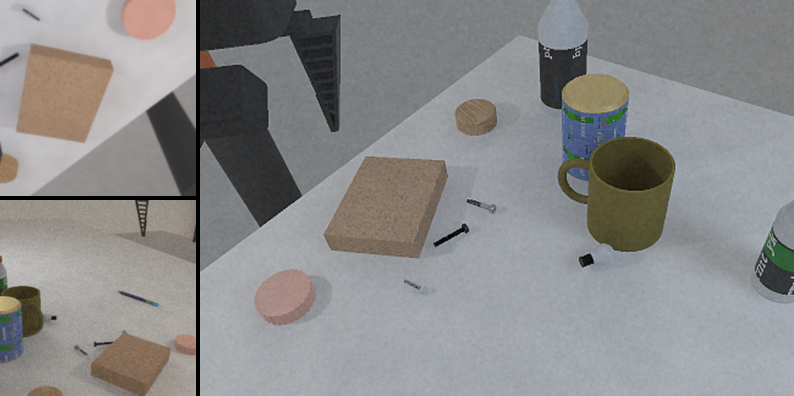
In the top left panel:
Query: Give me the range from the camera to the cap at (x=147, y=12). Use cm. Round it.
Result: approx. 30 cm
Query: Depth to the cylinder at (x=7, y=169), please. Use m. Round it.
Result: approx. 0.42 m
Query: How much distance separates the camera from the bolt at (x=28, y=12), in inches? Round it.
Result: approx. 11 in
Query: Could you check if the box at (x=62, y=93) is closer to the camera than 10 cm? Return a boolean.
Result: false
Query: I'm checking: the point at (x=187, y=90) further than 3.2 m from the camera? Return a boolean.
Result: false
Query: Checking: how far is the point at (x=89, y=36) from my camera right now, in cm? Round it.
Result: approx. 32 cm
